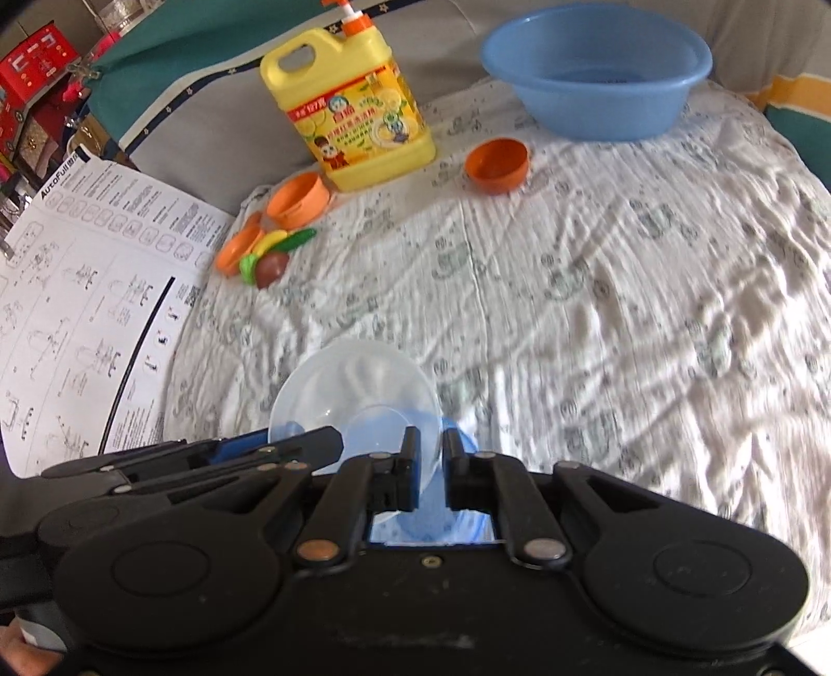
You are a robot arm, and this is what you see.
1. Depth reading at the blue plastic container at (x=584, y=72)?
Somewhere near 42.2cm.
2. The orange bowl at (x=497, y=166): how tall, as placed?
It stands 3.3cm high.
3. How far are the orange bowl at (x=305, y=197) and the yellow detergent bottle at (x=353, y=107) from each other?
13.8cm or so.
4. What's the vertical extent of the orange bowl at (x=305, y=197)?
It stands 3.8cm high.
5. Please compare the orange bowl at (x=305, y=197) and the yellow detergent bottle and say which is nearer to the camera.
Should be the yellow detergent bottle.
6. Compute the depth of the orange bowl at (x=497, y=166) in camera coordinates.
The orange bowl at (x=497, y=166) sits about 37.8cm away.
